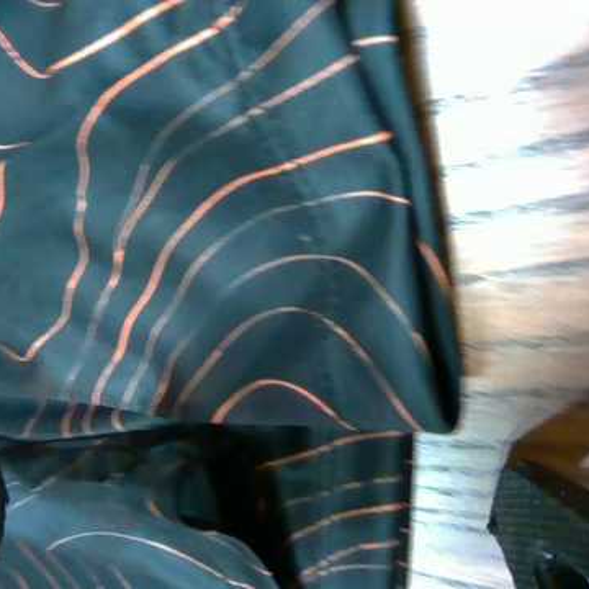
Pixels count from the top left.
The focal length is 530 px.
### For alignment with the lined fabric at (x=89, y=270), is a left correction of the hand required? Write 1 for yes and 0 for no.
1

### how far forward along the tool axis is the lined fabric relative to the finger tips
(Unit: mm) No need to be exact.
52 mm

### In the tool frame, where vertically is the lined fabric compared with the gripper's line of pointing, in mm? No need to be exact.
up 21 mm

